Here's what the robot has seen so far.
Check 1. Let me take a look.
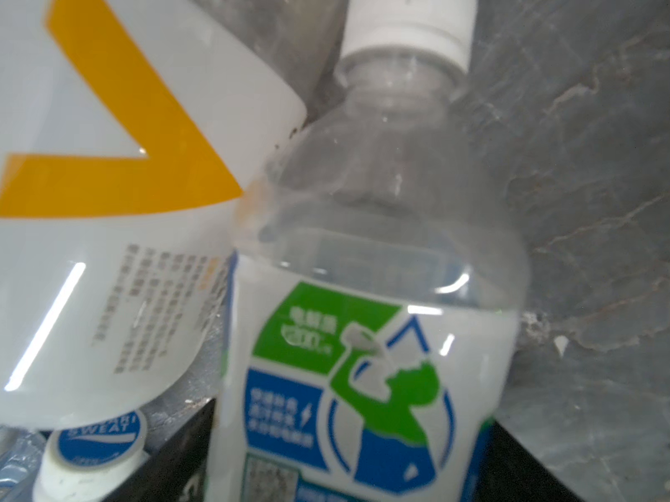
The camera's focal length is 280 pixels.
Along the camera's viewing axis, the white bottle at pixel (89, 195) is 5.4 centimeters out.
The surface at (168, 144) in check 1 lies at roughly 5.6 centimeters from the camera.
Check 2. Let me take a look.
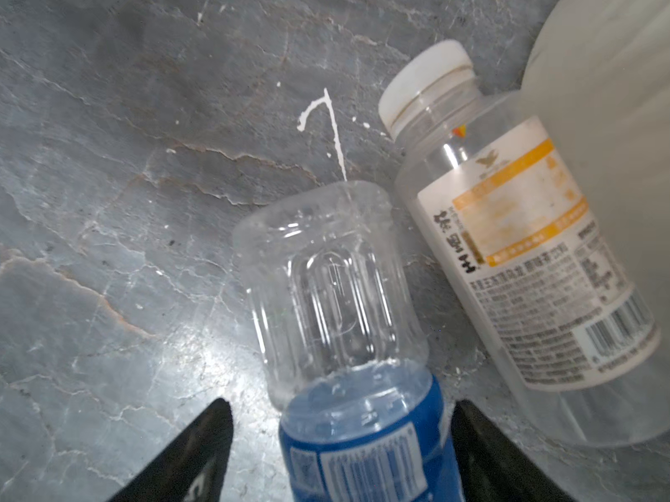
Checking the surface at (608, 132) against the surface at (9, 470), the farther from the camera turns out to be the surface at (9, 470).
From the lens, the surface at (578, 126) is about 10.7 centimeters away.
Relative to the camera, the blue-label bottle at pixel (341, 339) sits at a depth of 14.6 centimeters.
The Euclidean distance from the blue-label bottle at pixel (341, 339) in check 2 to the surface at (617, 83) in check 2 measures 14.3 centimeters.
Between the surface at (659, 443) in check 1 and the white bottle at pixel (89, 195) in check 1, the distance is 18.2 centimeters.
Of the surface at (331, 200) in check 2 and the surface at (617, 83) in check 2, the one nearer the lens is the surface at (617, 83) in check 2.
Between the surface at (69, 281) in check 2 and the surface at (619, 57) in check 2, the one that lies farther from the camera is the surface at (69, 281) in check 2.
